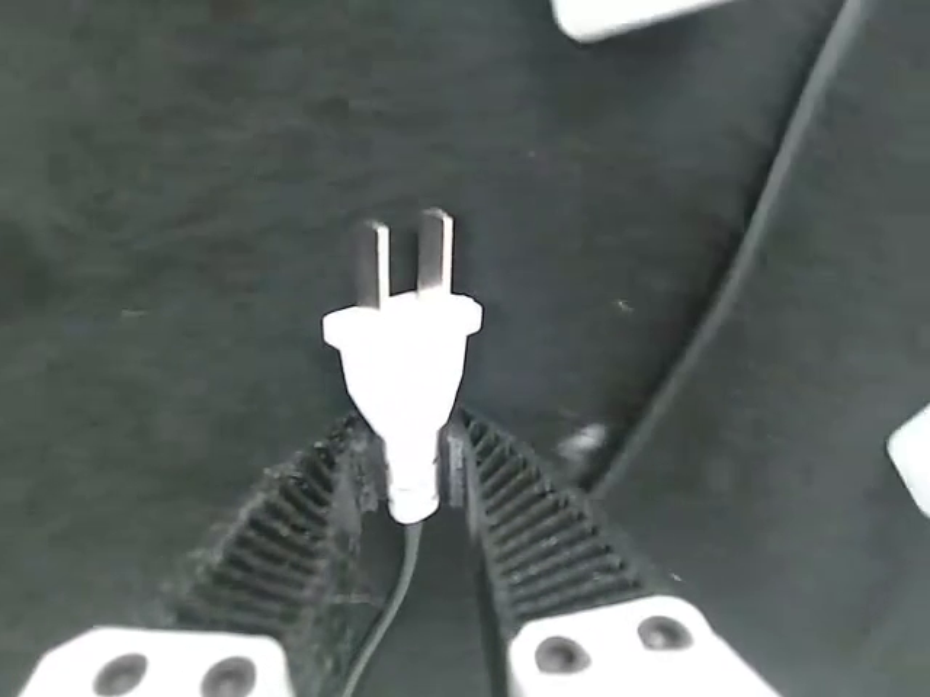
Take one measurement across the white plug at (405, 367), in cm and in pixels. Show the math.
Actual span ≈ 2.1 cm
Endpoints: (346, 388), (467, 347)
Span in pixels = √((467 - 346)² + (388 - 347)²) = 128 px
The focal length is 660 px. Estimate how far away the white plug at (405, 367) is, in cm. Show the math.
Depth = focal length × actual span / span in pixels = 660 × 2.1 / 128 = 10.8 cm
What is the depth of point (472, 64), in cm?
10.4
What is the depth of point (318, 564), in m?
0.089
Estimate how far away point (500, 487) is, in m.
0.105
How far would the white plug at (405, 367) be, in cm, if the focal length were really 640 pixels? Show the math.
Depth = focal length × actual span / span in pixels = 640 × 2.1 / 128 = 10.5 cm
